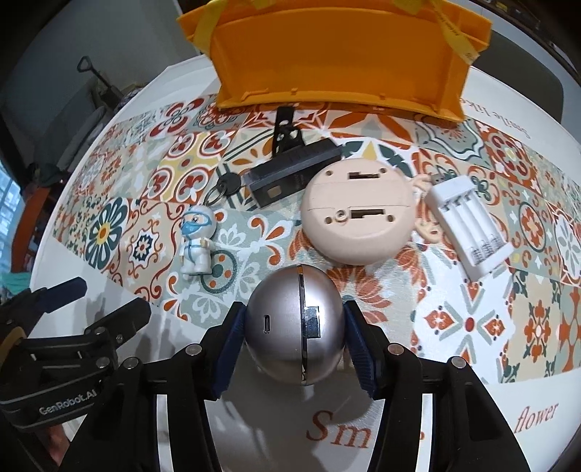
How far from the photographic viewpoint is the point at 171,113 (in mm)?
272

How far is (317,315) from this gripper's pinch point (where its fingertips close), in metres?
0.032

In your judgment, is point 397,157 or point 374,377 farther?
point 397,157

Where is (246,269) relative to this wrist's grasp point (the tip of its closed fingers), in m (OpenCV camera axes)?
(-0.034, -0.023, 0.023)

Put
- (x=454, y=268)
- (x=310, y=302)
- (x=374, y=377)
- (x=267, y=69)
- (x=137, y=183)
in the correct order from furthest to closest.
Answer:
(x=137, y=183), (x=267, y=69), (x=454, y=268), (x=310, y=302), (x=374, y=377)

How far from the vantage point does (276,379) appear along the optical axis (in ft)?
0.339

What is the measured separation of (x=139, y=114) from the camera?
1.034ft

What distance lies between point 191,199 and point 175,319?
10.6 cm

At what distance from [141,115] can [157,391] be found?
477mm

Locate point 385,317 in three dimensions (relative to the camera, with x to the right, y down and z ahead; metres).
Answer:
(0.057, 0.042, 0.126)

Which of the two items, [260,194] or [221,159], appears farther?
[221,159]

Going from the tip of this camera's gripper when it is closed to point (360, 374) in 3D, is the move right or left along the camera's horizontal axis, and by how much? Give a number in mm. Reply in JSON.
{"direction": "right", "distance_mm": 27}

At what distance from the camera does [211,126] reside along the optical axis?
22.8 centimetres

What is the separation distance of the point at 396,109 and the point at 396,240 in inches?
7.19

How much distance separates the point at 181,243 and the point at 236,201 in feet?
0.193

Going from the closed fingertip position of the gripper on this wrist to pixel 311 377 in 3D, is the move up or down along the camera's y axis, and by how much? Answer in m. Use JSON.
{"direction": "down", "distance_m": 0.027}

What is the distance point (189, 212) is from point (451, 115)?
0.880 feet

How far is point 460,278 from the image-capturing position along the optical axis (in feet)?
0.409

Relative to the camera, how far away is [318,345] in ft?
0.316

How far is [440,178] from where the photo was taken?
5.90 inches

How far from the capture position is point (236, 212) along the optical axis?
17.1cm

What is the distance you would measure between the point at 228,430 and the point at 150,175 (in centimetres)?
26.7

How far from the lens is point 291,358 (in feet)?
0.315

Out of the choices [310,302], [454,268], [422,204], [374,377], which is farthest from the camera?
[422,204]

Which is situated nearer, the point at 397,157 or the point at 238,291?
the point at 238,291

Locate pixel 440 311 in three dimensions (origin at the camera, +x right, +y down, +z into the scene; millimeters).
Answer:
(96, 40, 120)

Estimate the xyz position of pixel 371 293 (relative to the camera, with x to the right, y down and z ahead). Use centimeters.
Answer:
(4.9, 2.7, 13.3)
